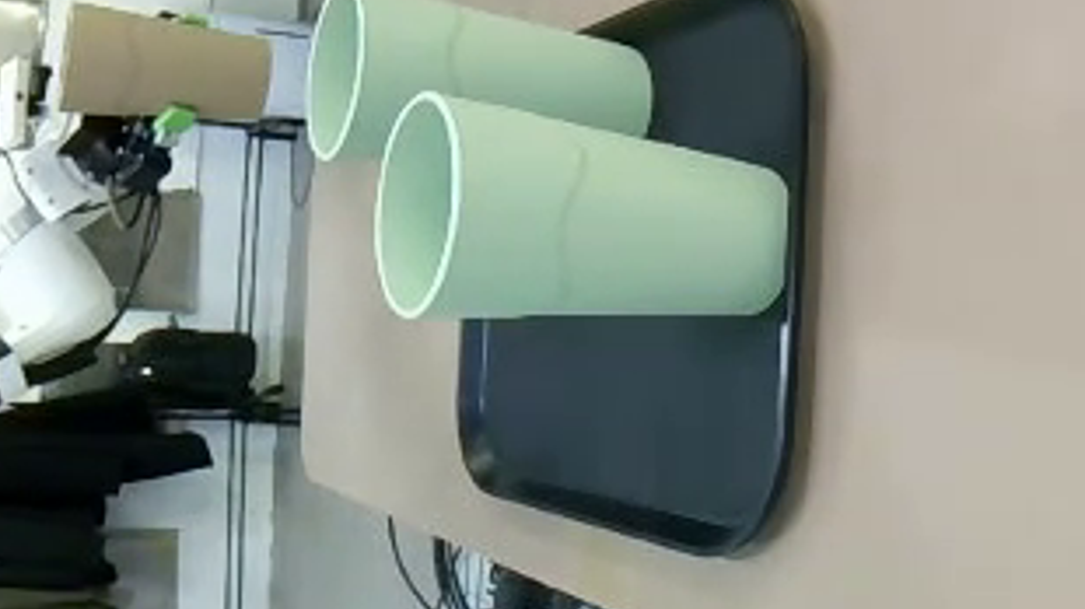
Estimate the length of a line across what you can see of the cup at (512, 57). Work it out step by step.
Actual span ≈ 16.2 cm
Edges: (309, 72), (630, 49)
Apparent span = √((630 − 309)² + (72 − 49)²) = 322 px
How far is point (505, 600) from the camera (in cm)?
102.5
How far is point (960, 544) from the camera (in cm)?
43.1
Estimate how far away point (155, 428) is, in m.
4.09
